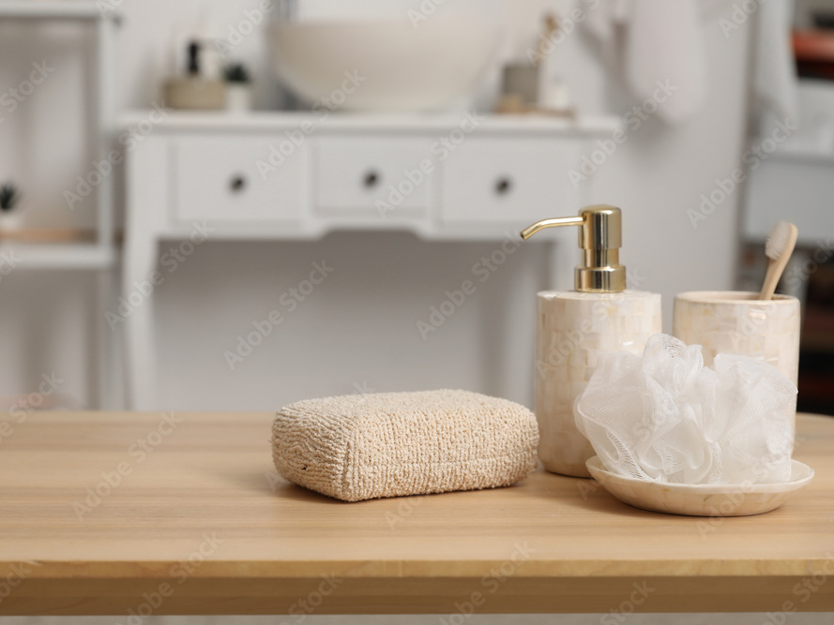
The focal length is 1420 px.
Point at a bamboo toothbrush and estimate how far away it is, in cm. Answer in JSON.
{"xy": [778, 255], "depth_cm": 93.4}
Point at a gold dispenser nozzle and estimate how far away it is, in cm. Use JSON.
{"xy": [594, 247], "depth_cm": 93.2}
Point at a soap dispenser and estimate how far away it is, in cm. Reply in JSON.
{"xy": [583, 333], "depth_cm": 92.8}
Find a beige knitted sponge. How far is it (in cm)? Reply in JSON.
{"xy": [403, 444], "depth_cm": 87.2}
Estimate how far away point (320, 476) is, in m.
0.871
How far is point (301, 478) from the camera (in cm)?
88.9
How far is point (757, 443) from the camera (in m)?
0.842
